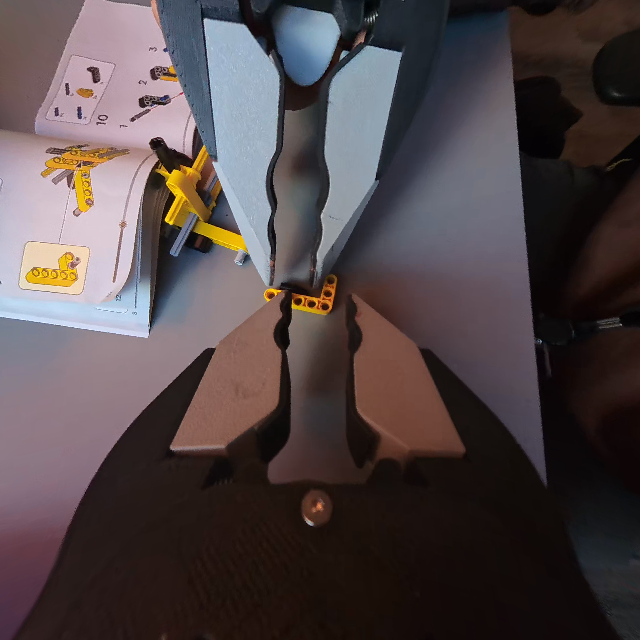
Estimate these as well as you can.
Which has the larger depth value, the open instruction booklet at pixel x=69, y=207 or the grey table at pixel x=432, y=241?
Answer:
It would be the grey table.
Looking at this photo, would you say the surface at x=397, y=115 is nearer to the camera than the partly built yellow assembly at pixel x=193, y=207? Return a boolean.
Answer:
true
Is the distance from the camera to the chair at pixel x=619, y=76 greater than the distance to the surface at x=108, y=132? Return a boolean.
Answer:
true
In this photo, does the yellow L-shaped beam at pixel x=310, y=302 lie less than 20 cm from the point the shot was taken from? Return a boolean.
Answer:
true
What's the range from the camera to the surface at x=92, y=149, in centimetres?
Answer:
The depth is 14.3 cm.
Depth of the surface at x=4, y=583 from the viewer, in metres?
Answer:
0.132 m or so.
